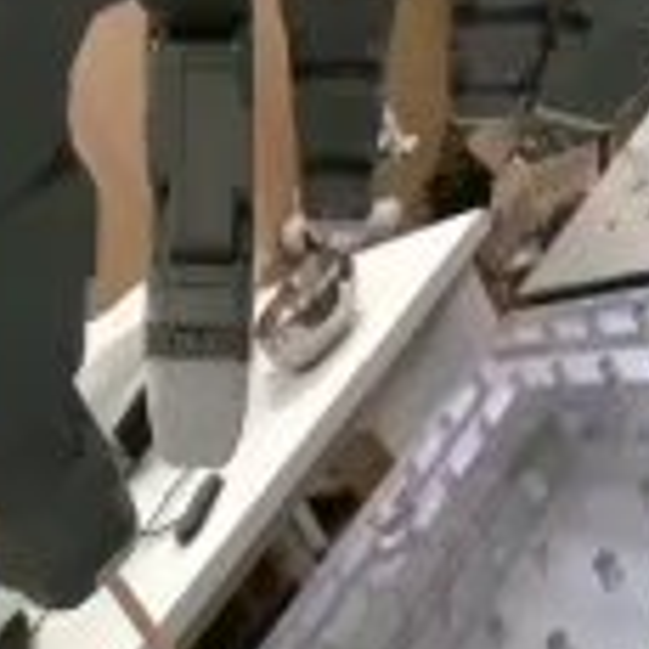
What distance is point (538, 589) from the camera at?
24 cm
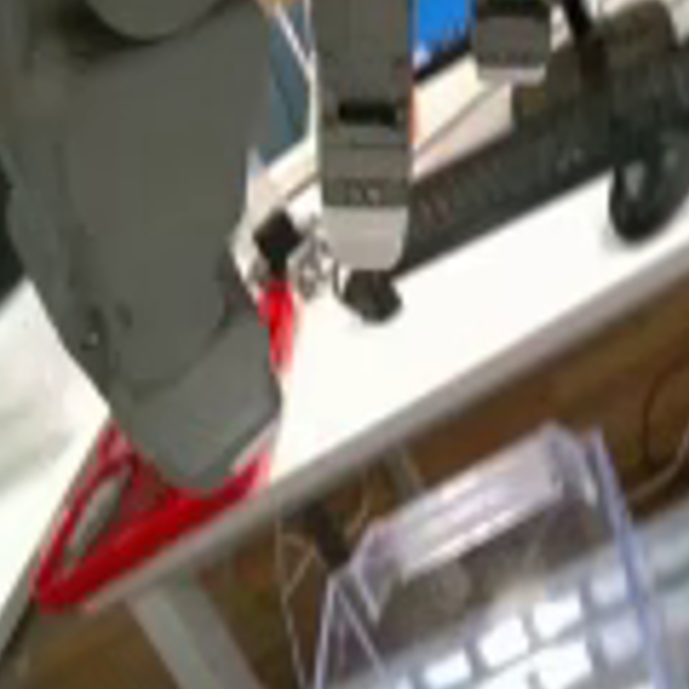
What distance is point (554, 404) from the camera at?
182 cm
